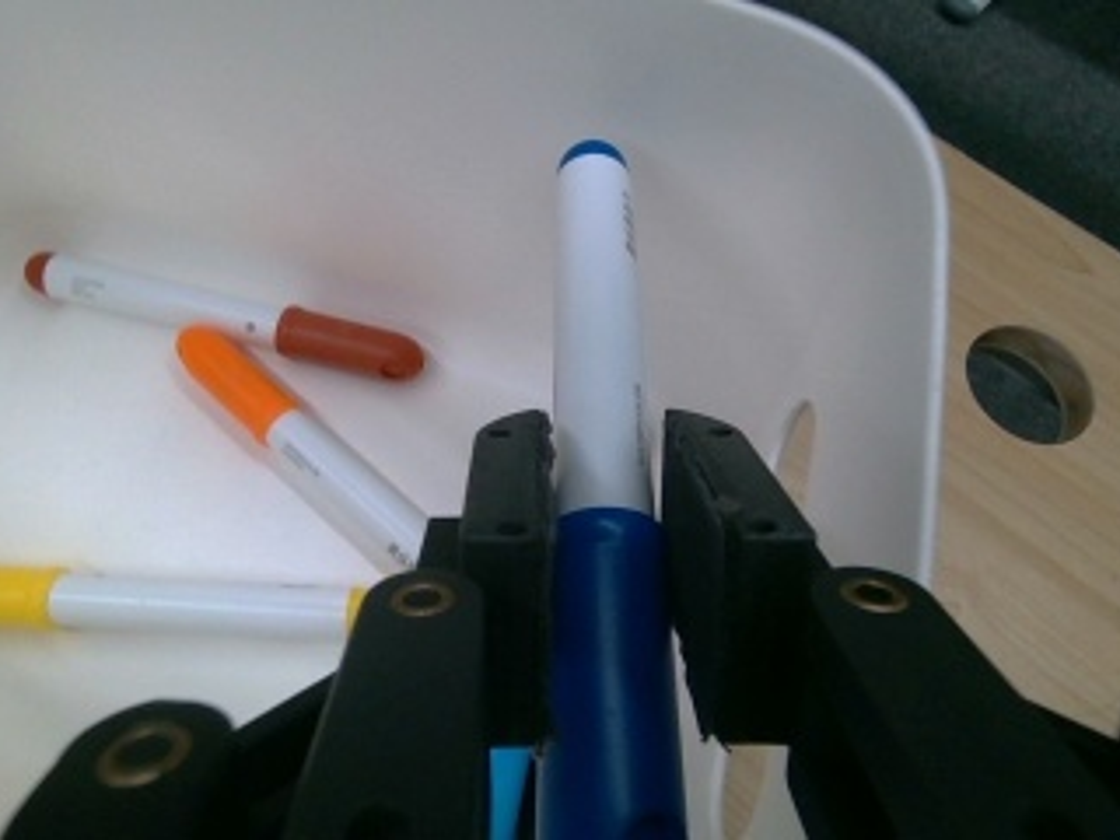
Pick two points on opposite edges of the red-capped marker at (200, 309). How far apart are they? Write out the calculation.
True size ≈ 13.5 cm
Opposite edges: (25, 266), (423, 364)
Size in the image = sqrt((423 - 25)^2 + (364 - 266)^2) = 410 px
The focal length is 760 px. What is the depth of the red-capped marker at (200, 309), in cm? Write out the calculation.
Distance = focal length * true size / size in the image = 760 * 13.5 / 410 = 25.0 cm
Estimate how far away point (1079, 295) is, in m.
0.307
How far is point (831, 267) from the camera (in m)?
0.153
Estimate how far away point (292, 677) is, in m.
0.220
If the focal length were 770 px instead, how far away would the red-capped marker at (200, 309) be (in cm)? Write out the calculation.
Distance = focal length * true size / size in the image = 770 * 13.5 / 410 = 25.4 cm
